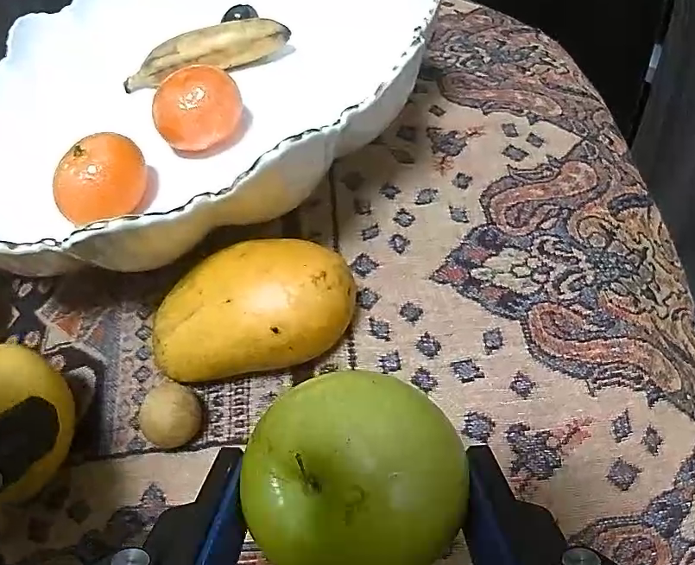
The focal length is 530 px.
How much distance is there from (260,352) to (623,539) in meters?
0.136

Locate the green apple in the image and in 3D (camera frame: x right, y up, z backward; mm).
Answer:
[355, 481], at (1, -35, -89)

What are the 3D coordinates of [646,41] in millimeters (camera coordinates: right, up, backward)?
(225, 187, -329)

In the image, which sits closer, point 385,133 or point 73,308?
point 73,308

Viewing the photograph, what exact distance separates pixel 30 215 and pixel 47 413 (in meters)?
0.144

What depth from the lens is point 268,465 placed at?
0.096 m

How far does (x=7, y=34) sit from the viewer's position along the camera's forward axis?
486mm

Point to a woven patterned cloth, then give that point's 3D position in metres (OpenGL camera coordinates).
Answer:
[562, 261], at (0.086, 0.009, -0.202)

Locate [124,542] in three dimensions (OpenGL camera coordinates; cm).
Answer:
(-8.0, -9.1, -16.2)

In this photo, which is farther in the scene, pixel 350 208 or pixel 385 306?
pixel 350 208

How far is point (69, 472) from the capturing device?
7.07 inches

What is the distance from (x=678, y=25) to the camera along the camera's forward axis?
0.991 ft

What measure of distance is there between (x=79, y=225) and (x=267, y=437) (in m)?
0.178

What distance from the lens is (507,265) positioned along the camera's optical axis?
0.205 m

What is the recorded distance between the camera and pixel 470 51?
0.291m

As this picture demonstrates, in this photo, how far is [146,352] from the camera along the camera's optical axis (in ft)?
0.677

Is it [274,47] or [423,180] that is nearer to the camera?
[423,180]

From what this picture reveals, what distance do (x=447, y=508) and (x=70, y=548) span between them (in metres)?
0.152

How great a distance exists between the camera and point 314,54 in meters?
0.293
